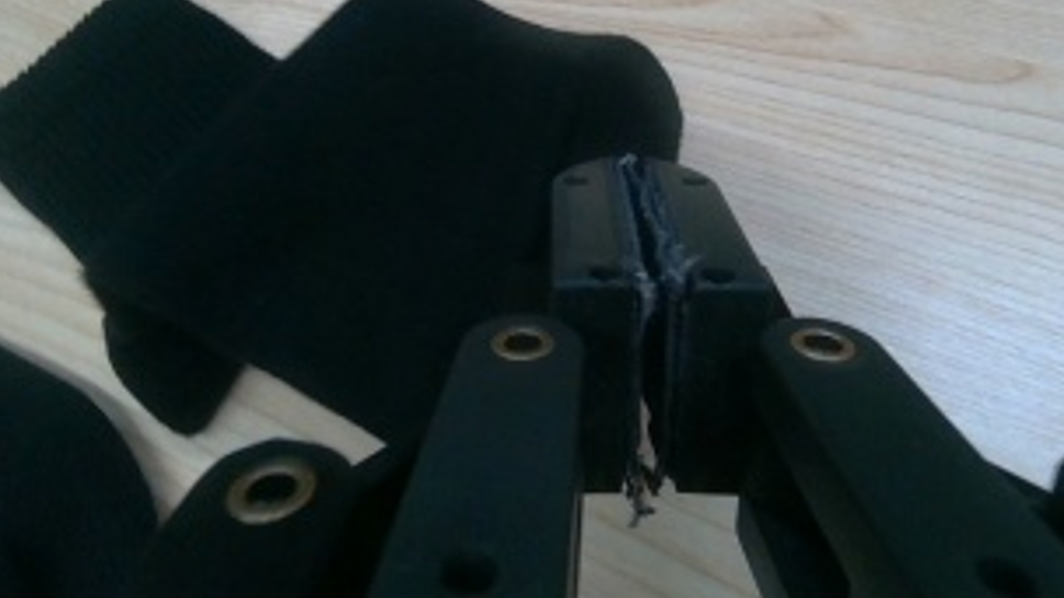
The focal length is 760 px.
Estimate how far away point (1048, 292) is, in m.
0.167
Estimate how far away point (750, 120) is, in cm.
19.5
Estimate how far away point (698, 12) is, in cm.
21.4
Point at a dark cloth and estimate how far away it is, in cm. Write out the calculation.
Position in the image: (334, 236)
Endpoints: (109, 336), (520, 21)
Apparent span = √((520 − 109)² + (336 − 21)²) = 518 px
Actual span ≈ 12.8 cm
Distance from the camera = focal length × actual span ÷ apparent span = 760 × 12.8 ÷ 518 = 18.8 cm
